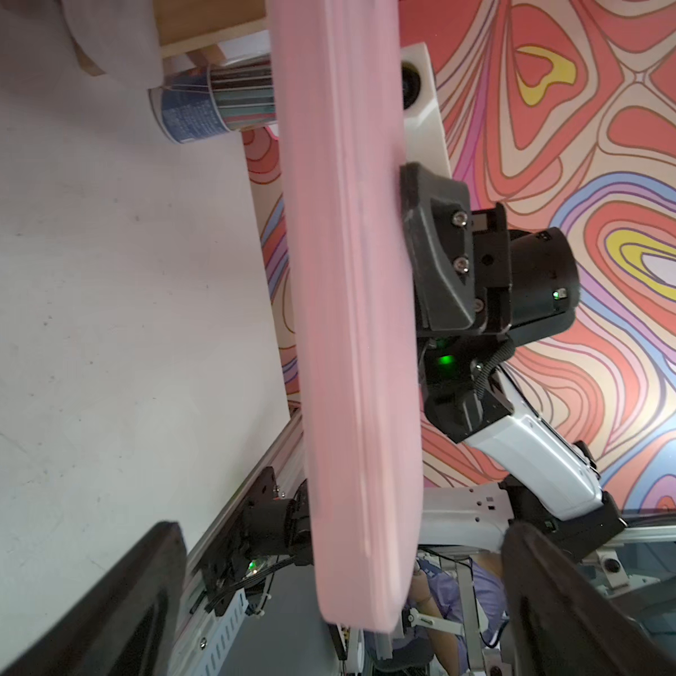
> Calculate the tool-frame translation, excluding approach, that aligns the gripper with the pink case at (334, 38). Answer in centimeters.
0.4cm left, then 10.5cm up
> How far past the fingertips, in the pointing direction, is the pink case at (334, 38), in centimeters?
approximately 4.1cm
